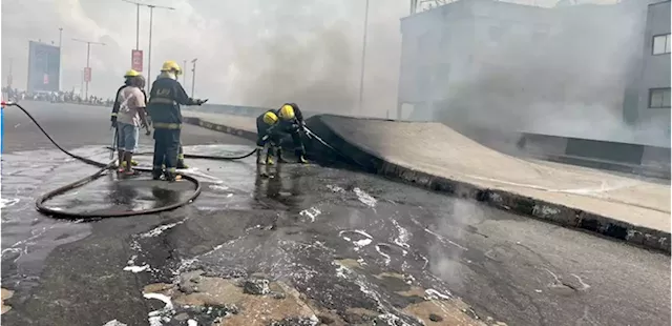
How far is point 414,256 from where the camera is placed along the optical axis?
11.3 ft

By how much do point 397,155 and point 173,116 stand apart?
13.2ft

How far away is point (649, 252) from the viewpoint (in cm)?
416

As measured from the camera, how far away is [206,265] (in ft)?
9.68

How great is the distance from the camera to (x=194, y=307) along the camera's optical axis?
2.32m

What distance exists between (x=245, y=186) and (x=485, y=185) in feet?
9.79

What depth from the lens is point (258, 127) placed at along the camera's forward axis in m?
8.37

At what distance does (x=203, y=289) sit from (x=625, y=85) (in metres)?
20.9

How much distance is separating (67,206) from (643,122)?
20.8 meters

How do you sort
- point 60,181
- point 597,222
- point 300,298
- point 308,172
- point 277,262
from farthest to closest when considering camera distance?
point 308,172, point 60,181, point 597,222, point 277,262, point 300,298

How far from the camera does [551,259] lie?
366 cm

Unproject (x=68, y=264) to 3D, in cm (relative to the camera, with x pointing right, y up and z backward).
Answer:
(-155, -59, -285)

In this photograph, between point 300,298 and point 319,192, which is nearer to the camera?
point 300,298

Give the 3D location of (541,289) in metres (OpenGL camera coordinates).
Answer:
(1.24, -0.77, -2.96)

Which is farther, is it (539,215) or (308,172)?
(308,172)

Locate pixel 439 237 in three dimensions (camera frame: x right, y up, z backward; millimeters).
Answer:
(859, -615, -4062)

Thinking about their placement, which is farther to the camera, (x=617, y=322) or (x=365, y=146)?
(x=365, y=146)

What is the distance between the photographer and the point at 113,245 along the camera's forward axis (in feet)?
10.7

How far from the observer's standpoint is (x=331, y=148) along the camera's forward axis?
8.66m

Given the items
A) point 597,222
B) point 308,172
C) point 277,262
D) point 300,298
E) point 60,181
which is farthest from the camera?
point 308,172

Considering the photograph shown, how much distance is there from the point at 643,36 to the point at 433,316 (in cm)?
2092

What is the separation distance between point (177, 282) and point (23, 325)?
0.74m

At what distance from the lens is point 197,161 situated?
8.30m
